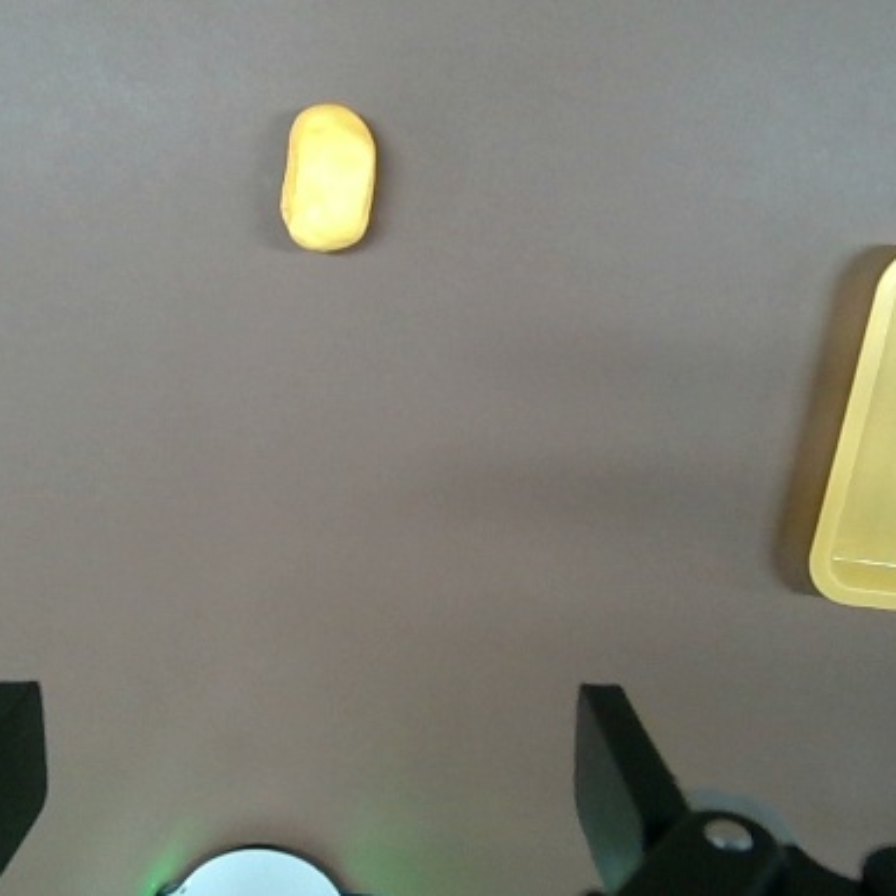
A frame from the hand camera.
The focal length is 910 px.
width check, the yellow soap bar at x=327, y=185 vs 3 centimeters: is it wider yep
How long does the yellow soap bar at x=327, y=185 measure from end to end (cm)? 9.2 centimeters
